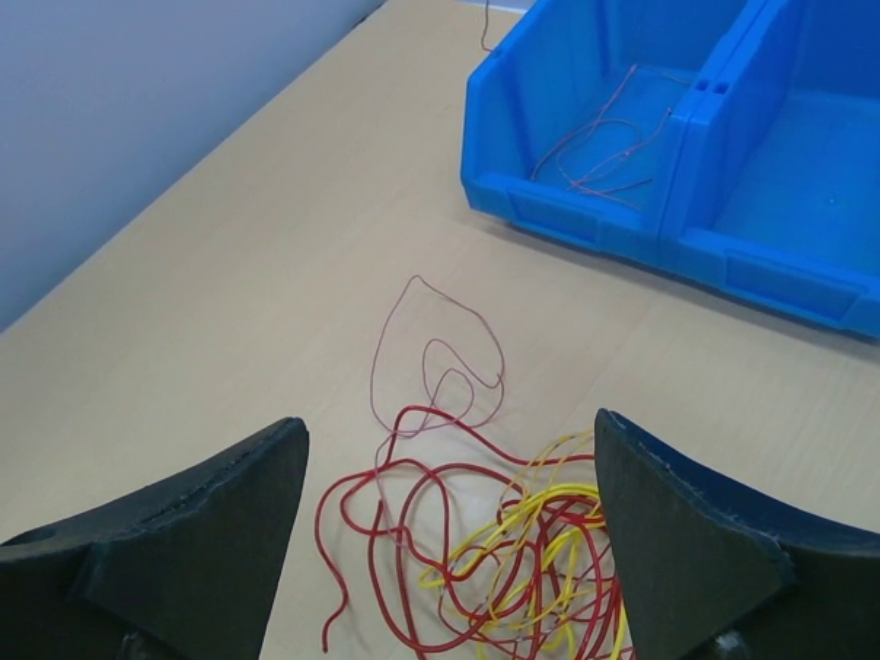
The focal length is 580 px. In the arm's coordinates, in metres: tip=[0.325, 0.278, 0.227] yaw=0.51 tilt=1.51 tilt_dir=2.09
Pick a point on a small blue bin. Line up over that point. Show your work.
Small blue bin: at (784, 197)
Spot straight below the gripper: (549, 599)
Error right in the image ≈ 0.191 m
Error up in the image ≈ 0.253 m
Image right, in the arm's axes = (cos(yaw), sin(yaw)) = (cos(0.51), sin(0.51)) = (0.873, 0.488)
Image up, in the arm's axes = (-sin(yaw), cos(yaw)) = (-0.488, 0.873)
Move = error right · image right + error up · image up = 0.191 · (0.873, 0.488) + 0.253 · (-0.488, 0.873) = (0.043, 0.314) m
Goal = tip + move = (0.325, 0.278) + (0.043, 0.314) = (0.368, 0.592) m
Distance to move = √(0.043² + 0.314²) = 0.317 m
Lined up before moving (within 0.02 m)? 0.317 ≥ 0.02, so no
